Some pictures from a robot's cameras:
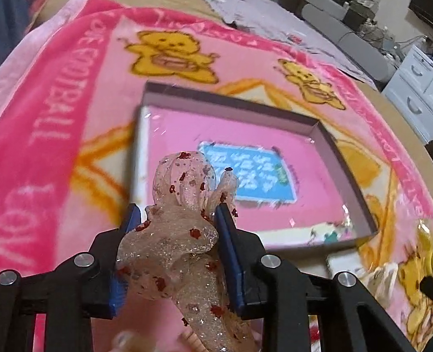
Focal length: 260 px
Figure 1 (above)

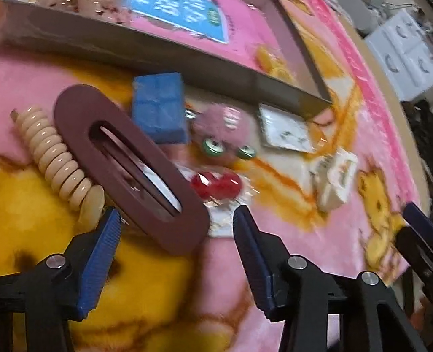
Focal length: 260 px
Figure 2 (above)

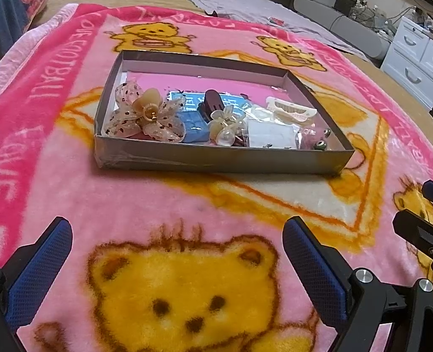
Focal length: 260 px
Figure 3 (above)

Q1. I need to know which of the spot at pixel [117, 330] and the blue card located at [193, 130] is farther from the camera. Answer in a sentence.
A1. The blue card located at [193, 130] is farther.

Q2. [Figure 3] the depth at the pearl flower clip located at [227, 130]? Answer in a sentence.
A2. The camera is 0.285 metres from the pearl flower clip located at [227, 130].

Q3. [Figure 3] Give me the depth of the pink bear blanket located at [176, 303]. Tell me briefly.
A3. Looks like 0.165 metres.

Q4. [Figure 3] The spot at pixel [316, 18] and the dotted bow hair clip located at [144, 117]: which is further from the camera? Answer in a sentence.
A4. It's the spot at pixel [316, 18].

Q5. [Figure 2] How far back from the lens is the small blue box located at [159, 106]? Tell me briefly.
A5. Maybe 0.140 metres.

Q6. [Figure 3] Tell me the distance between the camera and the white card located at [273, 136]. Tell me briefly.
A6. Looks like 0.281 metres.

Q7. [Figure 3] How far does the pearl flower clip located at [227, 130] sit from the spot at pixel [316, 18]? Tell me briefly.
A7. Approximately 2.282 metres.

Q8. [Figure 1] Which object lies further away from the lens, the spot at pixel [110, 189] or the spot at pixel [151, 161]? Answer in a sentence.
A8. The spot at pixel [151, 161] is more distant.

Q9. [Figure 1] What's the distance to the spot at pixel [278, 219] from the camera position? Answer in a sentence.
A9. It's roughly 0.297 metres from the lens.

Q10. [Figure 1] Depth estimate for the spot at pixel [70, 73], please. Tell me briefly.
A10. Depth: 0.321 metres.

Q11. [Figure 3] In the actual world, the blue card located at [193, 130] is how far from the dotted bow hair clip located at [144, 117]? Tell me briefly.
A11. About 0.053 metres.

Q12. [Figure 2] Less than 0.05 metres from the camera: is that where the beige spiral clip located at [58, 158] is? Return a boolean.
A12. False

